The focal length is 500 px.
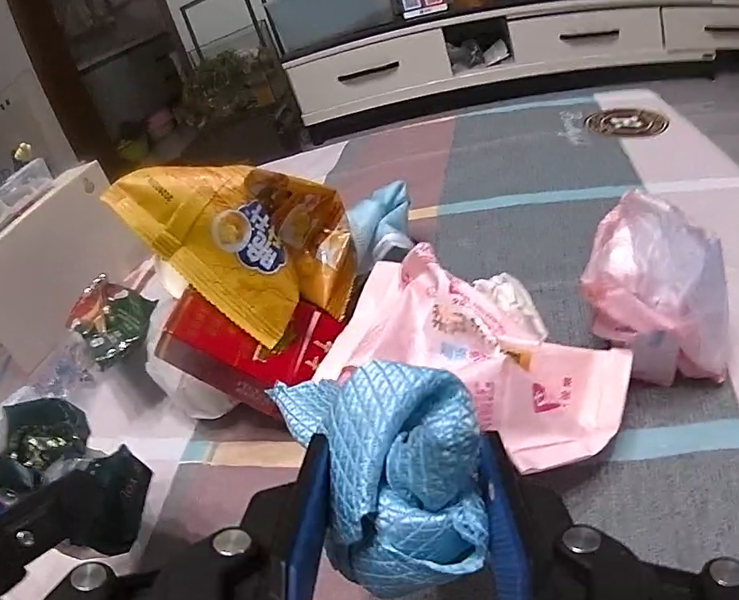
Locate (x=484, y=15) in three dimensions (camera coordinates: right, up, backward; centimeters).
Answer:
(39.7, 104.4, -156.6)

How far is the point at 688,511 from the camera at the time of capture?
0.477 ft

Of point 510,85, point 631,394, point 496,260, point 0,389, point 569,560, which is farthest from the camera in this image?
point 510,85

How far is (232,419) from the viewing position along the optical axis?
26.2cm

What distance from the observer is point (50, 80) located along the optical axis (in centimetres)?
221.8

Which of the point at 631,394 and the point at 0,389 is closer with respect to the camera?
the point at 631,394

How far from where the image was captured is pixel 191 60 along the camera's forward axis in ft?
6.741

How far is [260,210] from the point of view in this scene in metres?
0.228

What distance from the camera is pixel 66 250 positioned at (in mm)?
412

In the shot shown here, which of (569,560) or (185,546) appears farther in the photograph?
(185,546)

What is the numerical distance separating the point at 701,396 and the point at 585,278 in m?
0.077

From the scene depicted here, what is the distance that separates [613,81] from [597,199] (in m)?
1.732

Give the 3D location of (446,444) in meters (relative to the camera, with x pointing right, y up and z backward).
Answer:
(0.016, -0.031, -0.103)

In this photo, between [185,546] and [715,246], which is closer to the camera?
[715,246]

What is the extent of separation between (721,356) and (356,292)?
0.636 ft

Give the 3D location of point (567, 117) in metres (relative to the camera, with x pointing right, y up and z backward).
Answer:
(0.197, 0.188, -0.452)

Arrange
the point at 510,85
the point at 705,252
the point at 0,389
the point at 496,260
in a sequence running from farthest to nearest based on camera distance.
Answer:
1. the point at 510,85
2. the point at 0,389
3. the point at 496,260
4. the point at 705,252

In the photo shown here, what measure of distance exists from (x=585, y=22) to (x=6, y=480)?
1983 mm

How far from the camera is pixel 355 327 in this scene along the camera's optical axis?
9.03 inches

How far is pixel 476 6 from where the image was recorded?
5.166 ft

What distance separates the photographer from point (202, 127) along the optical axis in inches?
77.09

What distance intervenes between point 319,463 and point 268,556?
32mm

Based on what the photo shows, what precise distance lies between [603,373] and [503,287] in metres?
0.061
